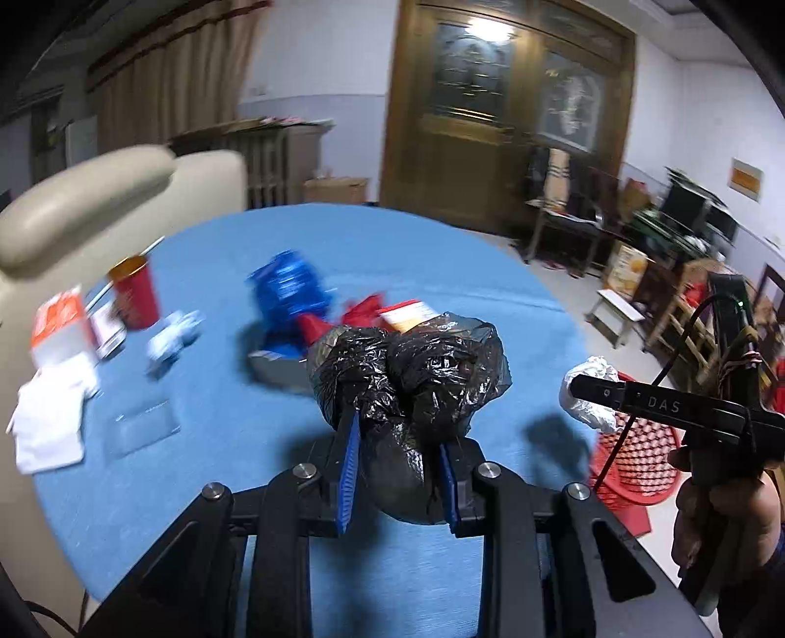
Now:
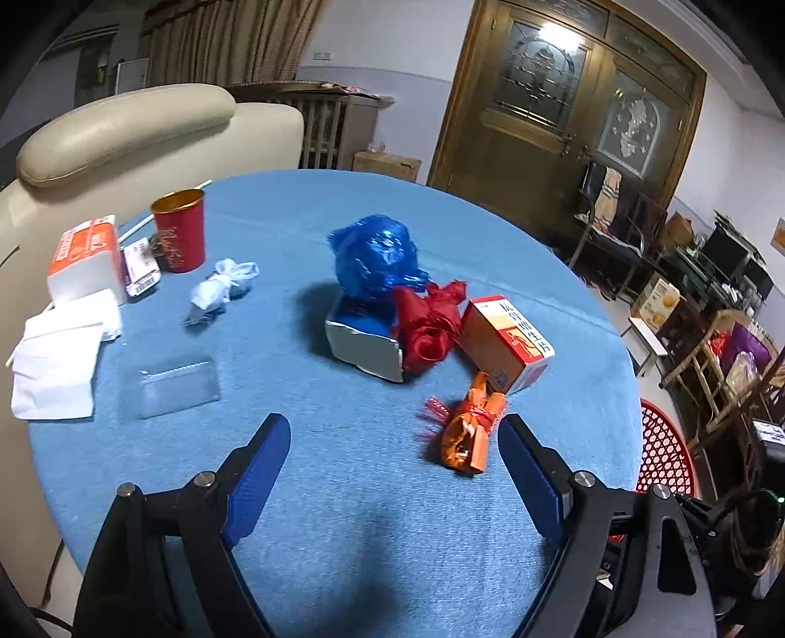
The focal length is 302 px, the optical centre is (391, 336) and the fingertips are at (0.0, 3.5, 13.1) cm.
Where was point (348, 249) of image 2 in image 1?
[258, 289]
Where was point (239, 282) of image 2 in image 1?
[186, 331]
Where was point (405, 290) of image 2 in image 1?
[307, 316]
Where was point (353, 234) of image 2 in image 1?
[260, 276]
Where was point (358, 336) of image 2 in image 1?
[276, 362]
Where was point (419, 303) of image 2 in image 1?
[319, 324]
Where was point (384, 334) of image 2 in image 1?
[296, 356]
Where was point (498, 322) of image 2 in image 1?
[405, 326]
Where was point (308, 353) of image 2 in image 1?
[247, 381]
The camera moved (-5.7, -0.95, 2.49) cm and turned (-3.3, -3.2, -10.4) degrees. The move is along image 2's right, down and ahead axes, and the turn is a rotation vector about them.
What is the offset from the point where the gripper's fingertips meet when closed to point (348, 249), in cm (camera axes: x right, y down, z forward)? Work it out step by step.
In image 1: (258, 289)
Lens distortion: too large to triangulate
Depth by eye: about 20.3 cm
Right of the camera: about -3.0 cm
Down from the camera: about -6.1 cm
Offset = (right, down, depth) - fingertips = (-3.0, -6.1, 20.3) - (0.0, 3.5, 13.1) = (-3.0, -9.6, 7.2) cm
Is that point where the fingertips would close? no
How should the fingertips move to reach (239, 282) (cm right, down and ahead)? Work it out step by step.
In image 1: (186, 331)
Lens distortion: too large to triangulate
Depth by eye: about 26.1 cm
Right of the camera: about -14.6 cm
Down from the camera: about -5.2 cm
Offset = (right, down, depth) - fingertips = (-14.6, -5.2, 26.1) - (0.0, 3.5, 13.1) = (-14.6, -8.7, 13.0) cm
Is that point where the fingertips would close? no
